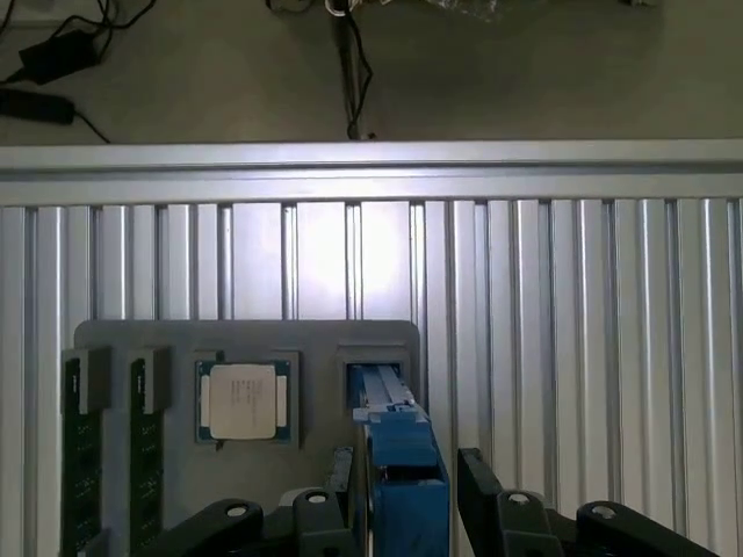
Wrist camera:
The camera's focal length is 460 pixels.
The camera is 11 inches above the tabletop.
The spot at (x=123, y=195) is 0 inches above the tabletop.
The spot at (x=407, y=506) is 6 inches above the tabletop.
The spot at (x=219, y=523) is 7 inches above the tabletop.
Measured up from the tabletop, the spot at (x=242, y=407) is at 1 inch.
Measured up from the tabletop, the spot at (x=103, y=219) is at 0 inches.
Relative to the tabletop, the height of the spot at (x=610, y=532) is 7 inches.
